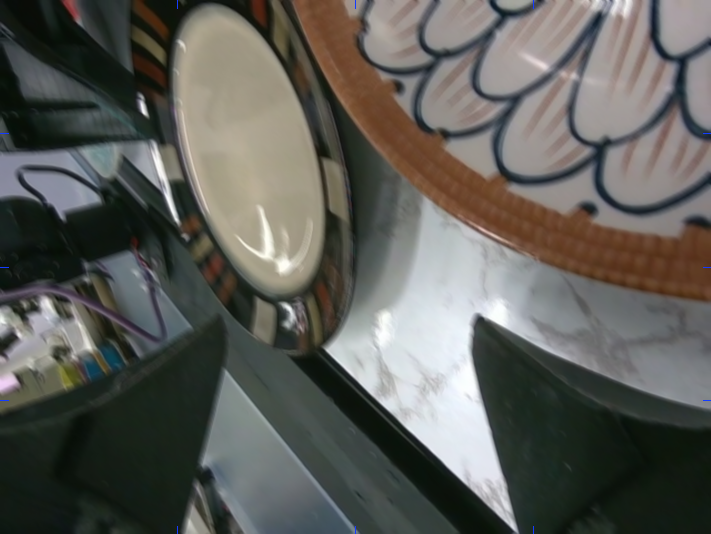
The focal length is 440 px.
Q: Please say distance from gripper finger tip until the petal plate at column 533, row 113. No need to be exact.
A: ~3 inches
